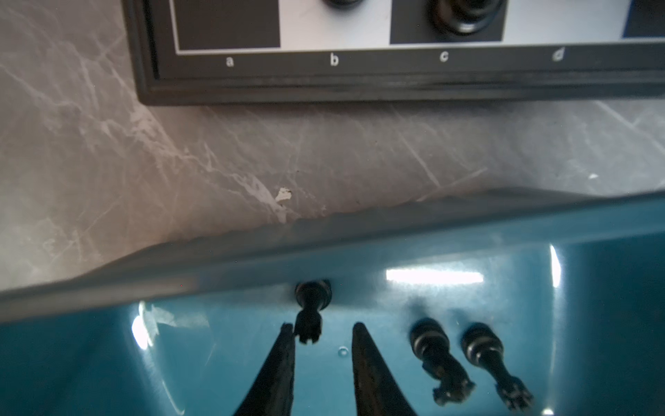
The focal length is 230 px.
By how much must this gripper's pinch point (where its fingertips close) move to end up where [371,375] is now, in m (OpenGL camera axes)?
(0.014, 0.005, 0.028)

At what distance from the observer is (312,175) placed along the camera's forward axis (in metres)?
0.107

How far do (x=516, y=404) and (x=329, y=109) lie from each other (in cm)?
13.6

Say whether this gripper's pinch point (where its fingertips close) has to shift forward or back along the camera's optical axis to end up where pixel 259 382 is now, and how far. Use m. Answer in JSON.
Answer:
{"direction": "back", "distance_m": 0.029}

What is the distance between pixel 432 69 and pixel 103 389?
192 mm

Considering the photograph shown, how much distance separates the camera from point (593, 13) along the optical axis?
71 mm

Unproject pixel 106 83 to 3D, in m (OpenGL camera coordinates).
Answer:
(-0.096, 0.050, -0.103)

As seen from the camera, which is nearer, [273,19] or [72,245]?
[273,19]

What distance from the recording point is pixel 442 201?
0.102 metres

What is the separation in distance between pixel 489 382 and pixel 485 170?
0.344 feet

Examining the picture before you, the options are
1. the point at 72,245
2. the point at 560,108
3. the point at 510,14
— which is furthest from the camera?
the point at 72,245

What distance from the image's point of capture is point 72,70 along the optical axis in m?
0.102

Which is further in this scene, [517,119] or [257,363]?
[257,363]

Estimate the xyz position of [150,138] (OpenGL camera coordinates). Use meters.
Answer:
(-0.079, 0.028, -0.107)

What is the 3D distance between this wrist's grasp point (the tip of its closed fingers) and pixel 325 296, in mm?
19

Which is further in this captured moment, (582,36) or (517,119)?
(517,119)

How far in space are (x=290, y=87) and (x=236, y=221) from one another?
64 millimetres

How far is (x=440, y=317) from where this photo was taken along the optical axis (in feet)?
0.380

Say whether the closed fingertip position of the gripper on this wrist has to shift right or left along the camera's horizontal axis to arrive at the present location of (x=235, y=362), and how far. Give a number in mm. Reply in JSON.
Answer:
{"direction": "left", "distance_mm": 48}

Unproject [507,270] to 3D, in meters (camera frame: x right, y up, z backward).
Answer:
(0.086, -0.029, -0.109)

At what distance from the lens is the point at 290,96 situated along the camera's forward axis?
0.262 ft

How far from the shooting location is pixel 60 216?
0.118 meters

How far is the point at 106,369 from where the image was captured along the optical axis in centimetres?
11.3

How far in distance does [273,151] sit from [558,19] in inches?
4.17

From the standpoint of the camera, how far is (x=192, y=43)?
0.258ft

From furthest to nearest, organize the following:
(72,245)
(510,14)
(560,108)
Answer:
(72,245), (560,108), (510,14)

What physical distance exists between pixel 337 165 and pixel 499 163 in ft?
0.232
